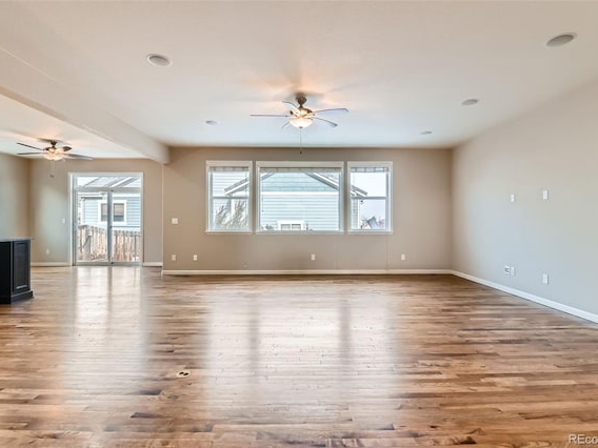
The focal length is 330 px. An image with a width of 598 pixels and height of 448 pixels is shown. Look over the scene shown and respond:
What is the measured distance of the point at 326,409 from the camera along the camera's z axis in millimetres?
1956

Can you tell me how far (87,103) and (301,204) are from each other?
4.25 meters

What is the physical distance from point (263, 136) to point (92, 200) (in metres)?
5.54

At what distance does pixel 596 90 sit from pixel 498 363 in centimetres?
338

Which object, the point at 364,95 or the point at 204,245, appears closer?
the point at 364,95

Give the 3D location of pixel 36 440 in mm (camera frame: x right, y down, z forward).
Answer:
(-1352, 1114, 1690)

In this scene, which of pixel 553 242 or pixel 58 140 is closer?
pixel 553 242

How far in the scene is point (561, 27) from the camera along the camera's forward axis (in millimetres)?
2672

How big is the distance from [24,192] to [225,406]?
9.39 meters

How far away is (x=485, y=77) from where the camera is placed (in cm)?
362

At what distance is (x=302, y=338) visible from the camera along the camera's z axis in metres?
3.16

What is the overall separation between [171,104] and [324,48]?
247 cm

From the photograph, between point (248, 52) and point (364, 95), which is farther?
point (364, 95)

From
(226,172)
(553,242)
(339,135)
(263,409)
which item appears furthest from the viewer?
(226,172)

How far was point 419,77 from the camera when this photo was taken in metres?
3.61

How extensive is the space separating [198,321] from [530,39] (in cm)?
425

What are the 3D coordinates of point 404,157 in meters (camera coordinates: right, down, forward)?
(2.35, -1.48, 7.25)

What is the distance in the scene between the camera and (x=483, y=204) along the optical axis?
5993mm

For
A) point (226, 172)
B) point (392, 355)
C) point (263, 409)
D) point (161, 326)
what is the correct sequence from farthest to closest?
point (226, 172) → point (161, 326) → point (392, 355) → point (263, 409)

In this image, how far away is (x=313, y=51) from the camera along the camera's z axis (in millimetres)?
3054

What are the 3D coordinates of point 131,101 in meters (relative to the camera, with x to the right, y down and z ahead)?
(-2.23, -1.63, 4.36)

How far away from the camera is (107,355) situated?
2754 mm

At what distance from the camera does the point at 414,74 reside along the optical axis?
353 cm
